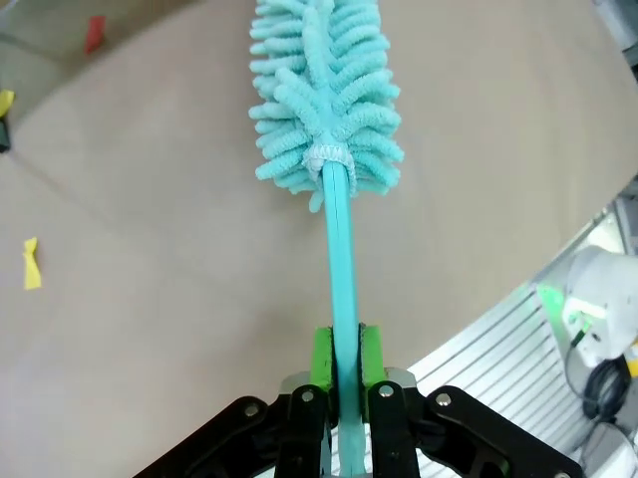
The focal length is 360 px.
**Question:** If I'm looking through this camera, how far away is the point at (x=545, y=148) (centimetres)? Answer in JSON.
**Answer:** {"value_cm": 35}

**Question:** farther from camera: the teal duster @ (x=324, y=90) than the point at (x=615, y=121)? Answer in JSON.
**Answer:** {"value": false}

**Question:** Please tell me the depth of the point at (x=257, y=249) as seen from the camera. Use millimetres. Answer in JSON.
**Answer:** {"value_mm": 303}

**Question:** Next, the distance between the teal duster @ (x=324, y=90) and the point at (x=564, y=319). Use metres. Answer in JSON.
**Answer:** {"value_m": 0.57}

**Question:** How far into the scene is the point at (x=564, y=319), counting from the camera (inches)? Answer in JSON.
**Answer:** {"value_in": 20}

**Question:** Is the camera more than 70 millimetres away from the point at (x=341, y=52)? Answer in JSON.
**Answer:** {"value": true}

